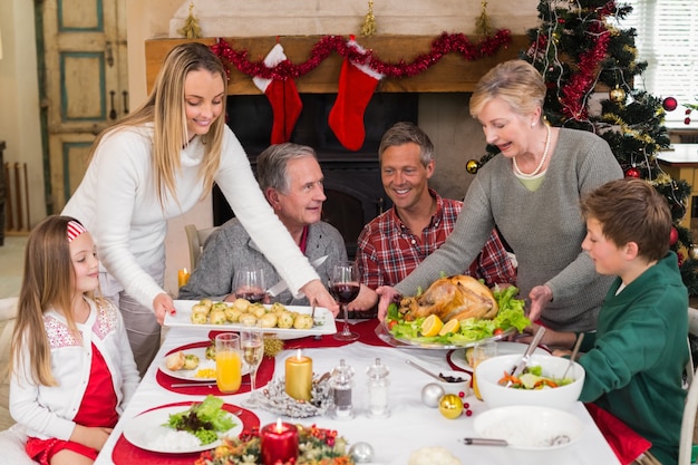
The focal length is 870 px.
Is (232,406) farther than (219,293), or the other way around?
(219,293)

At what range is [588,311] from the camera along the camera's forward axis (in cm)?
240

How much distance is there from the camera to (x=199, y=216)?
4.68 m

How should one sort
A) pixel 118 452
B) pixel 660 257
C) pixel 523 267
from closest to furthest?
1. pixel 118 452
2. pixel 660 257
3. pixel 523 267

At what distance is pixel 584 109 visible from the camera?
3867mm

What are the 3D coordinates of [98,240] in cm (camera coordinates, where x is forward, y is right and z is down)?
(222, -64, 2)

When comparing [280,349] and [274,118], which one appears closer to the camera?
[280,349]

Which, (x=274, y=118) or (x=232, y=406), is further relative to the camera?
(x=274, y=118)

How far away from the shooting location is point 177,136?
7.36 feet

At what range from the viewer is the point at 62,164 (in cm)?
702

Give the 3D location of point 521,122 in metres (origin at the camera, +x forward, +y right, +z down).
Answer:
(2.25, 0.45, -0.29)

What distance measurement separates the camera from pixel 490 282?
9.27 ft

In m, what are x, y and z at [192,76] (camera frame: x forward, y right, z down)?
(2.21, -0.40, -0.40)

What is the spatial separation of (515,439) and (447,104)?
352 centimetres

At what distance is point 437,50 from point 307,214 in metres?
2.07

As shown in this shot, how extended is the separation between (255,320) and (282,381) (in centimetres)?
29

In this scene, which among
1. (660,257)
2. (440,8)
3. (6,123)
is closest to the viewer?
(660,257)

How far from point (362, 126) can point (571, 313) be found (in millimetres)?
2279

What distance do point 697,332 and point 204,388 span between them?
1.24m

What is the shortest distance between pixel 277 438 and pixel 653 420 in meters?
0.94

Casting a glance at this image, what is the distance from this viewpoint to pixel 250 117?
15.6 ft

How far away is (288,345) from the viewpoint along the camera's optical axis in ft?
7.08

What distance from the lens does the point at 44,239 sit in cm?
201
